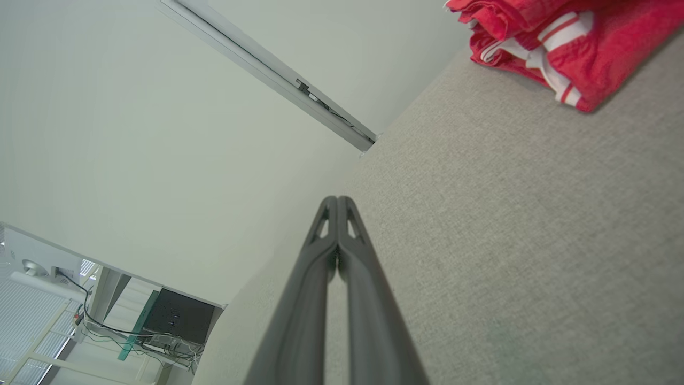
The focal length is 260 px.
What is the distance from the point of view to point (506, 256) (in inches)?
6.49

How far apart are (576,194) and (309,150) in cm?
65.2

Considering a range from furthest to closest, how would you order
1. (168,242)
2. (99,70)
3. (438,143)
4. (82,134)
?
(168,242) → (82,134) → (99,70) → (438,143)

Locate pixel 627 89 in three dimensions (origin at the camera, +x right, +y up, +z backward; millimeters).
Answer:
(180, 63, -155)

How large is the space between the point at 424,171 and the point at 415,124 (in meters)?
0.104

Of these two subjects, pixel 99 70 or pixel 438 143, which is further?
pixel 99 70

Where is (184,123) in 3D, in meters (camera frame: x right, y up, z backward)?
(-0.414, 0.178, -0.695)

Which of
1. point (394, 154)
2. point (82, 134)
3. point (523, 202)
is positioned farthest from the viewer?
point (82, 134)

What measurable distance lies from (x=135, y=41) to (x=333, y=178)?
0.585 metres

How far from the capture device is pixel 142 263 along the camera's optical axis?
3.390ft

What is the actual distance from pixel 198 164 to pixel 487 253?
798mm

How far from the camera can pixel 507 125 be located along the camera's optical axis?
0.216m

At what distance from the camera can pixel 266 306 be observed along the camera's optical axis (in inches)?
16.79

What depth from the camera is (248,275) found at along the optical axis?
108.9 cm

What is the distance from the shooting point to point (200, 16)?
1.851 feet

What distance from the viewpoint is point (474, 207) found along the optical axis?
0.657 ft

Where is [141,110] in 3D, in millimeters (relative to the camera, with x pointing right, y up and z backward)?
(-516, 206, -673)

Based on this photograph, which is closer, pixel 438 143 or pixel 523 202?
pixel 523 202

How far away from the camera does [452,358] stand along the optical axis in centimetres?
16.1

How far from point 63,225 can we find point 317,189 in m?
0.937

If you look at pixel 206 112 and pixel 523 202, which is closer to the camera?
pixel 523 202

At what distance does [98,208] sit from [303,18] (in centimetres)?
90.7

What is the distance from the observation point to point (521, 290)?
149 mm
